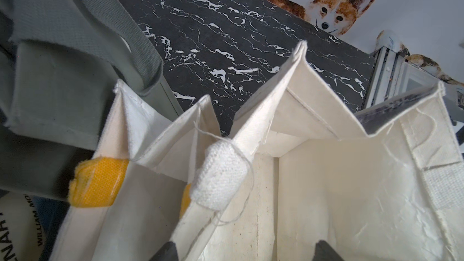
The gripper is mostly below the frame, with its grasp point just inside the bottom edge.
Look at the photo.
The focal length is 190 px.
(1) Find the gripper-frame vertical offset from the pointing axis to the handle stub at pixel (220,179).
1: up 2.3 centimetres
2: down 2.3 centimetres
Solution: 1
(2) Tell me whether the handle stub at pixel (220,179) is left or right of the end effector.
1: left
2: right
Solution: 1
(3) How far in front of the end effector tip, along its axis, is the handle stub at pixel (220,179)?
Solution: 2.6 centimetres
